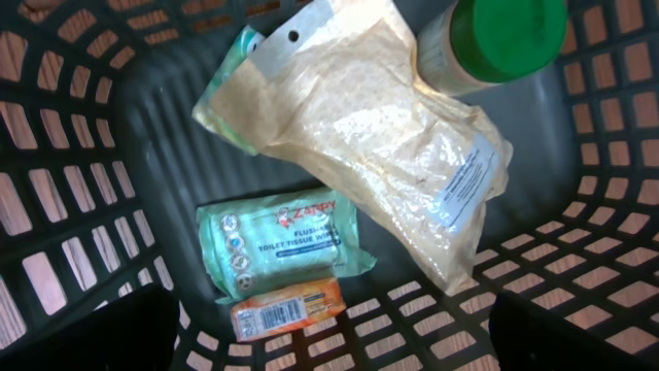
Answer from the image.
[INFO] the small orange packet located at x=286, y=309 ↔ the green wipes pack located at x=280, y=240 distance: 0.050 meters.
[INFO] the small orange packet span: 0.075 meters.
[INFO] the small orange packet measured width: 0.028 meters.
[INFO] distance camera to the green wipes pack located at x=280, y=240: 0.251 meters.
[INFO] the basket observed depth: 0.217 meters.
